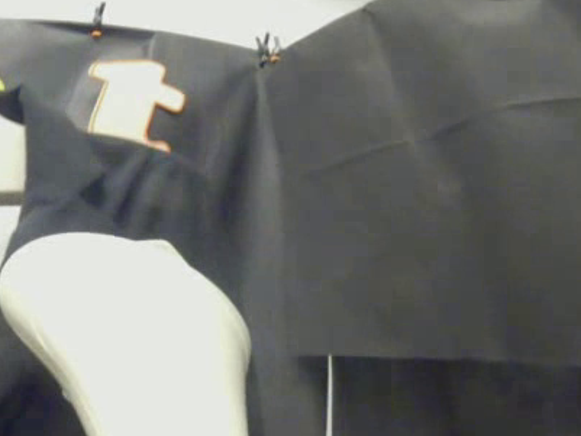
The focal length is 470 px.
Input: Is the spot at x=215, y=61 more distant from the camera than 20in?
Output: Yes
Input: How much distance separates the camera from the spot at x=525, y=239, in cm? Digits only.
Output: 52.3
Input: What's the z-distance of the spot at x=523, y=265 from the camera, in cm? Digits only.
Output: 52.2
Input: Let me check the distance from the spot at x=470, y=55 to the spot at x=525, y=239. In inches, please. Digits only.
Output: 12.0
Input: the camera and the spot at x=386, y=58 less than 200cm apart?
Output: Yes
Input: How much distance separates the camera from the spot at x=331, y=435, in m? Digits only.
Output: 0.889
